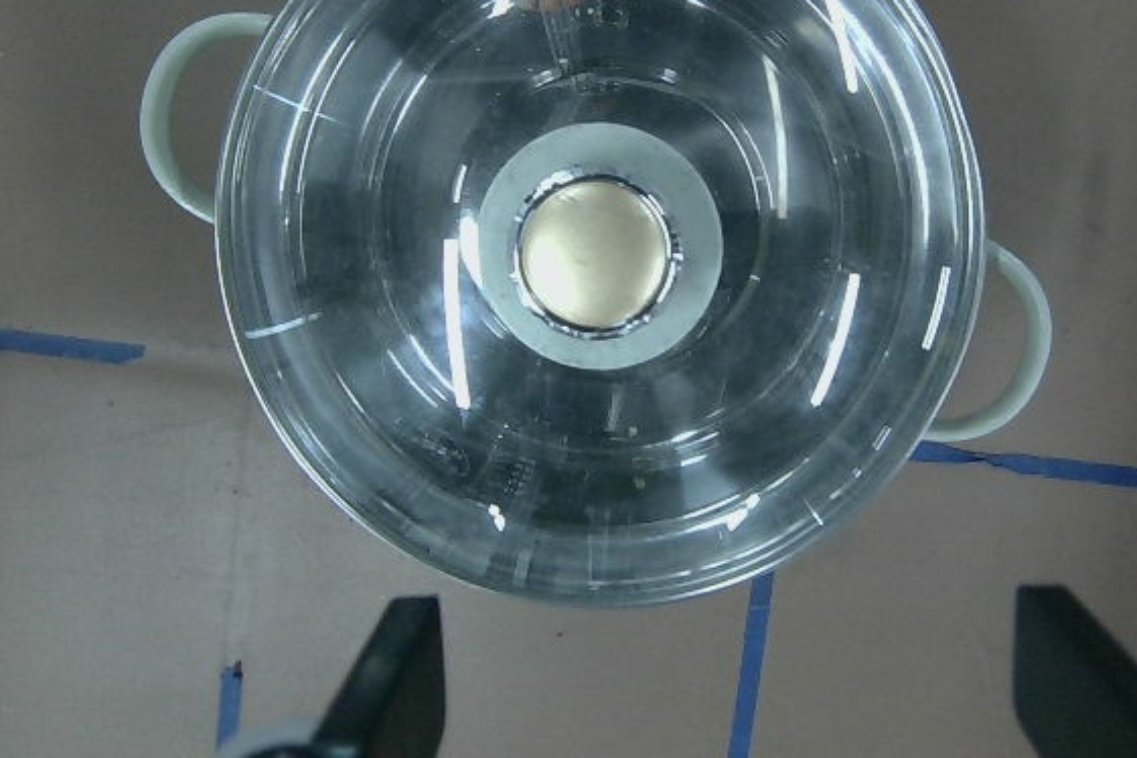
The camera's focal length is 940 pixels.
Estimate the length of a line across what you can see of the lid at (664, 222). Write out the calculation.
Actual size ≈ 24.1 cm
Edges: (217, 222), (979, 222)
Apparent size = 979 - 217 = 762 px
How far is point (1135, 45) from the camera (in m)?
0.43
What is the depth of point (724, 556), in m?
0.31
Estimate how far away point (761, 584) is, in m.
0.45
